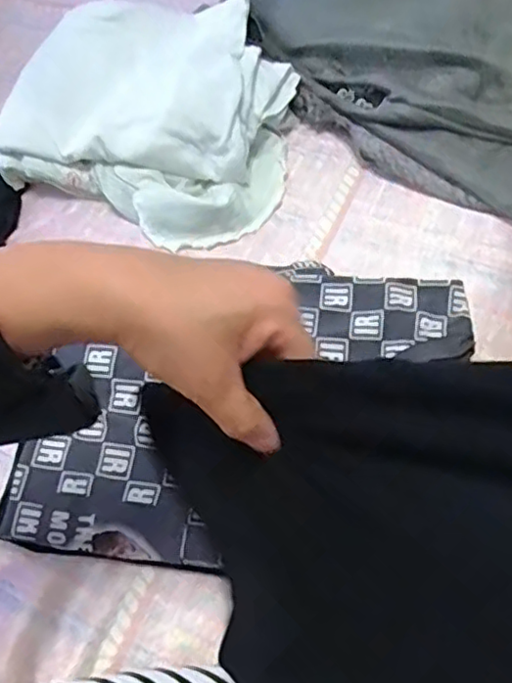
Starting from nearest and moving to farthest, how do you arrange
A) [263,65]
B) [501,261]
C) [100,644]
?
[100,644]
[501,261]
[263,65]

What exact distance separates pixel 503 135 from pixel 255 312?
1.671 ft

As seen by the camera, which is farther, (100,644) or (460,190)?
(460,190)

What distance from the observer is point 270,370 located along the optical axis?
308mm

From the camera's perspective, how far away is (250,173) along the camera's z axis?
70.9cm

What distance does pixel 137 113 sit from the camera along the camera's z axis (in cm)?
67.9

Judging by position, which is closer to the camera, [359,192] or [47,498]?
[47,498]

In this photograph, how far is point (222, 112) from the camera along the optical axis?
0.663 m

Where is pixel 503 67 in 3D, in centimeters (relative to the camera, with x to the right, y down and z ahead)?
(26.2, -29.0, 69.2)

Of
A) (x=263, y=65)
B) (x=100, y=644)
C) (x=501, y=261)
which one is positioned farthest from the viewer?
(x=263, y=65)

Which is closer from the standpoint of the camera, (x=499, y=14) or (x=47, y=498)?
(x=47, y=498)

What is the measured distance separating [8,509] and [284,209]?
39.8cm

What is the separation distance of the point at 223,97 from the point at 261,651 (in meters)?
0.526

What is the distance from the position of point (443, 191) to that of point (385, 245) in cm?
8.8

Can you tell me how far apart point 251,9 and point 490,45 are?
0.264m

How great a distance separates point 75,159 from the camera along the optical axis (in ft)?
2.216

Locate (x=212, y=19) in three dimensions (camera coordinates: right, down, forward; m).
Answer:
(-0.049, -0.365, 0.740)

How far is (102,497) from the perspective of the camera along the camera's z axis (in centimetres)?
50.8

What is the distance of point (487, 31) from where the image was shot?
693 millimetres

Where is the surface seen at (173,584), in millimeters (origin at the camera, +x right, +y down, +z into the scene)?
(-68, 200, 517)

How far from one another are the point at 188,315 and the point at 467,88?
0.545m

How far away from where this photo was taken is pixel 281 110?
0.708 m

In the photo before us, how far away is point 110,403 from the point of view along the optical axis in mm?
538
